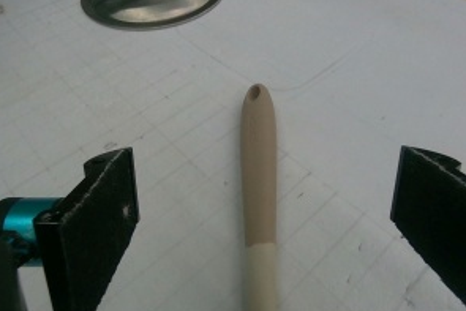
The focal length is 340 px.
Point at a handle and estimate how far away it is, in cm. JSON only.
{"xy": [258, 119], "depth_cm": 22.0}
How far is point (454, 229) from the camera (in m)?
0.075
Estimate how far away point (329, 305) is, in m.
0.164
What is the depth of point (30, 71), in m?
0.280
